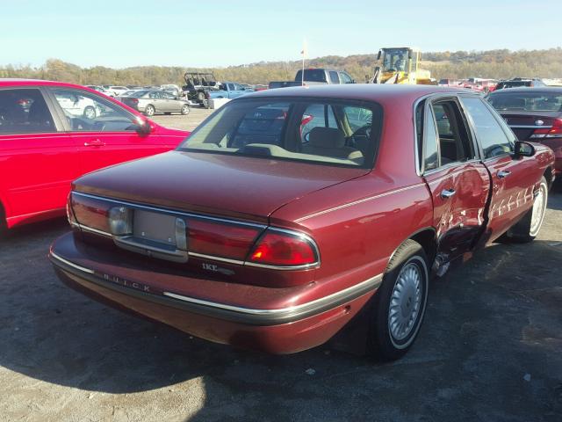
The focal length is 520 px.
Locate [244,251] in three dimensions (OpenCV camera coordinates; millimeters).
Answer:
(-164, 183, 2348)

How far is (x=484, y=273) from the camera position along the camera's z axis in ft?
15.0

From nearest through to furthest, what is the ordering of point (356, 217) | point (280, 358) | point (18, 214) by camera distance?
point (356, 217) < point (280, 358) < point (18, 214)

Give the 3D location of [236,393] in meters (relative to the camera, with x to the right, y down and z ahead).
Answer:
(-0.23, 0.96, 2.76)

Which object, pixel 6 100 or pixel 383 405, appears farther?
pixel 6 100

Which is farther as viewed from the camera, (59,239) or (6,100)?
(6,100)

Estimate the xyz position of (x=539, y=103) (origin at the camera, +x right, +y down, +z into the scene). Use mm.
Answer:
(4212, -1752, 8516)

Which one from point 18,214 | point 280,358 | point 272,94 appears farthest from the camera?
point 18,214

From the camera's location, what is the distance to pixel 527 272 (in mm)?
4633

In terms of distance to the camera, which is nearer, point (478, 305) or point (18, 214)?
point (478, 305)

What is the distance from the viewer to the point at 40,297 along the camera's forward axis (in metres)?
3.93

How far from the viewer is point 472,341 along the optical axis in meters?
3.36

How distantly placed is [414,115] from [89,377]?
2.44 meters

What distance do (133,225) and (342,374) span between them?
143cm

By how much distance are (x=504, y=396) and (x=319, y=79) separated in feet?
73.2

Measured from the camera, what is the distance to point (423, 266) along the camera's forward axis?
3207 mm

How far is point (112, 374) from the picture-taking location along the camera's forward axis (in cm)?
293

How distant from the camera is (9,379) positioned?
2877mm

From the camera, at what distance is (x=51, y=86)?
215 inches

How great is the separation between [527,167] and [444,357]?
2.29 meters

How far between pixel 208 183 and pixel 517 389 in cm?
199

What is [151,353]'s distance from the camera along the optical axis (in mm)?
3176

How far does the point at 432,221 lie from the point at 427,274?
0.36m
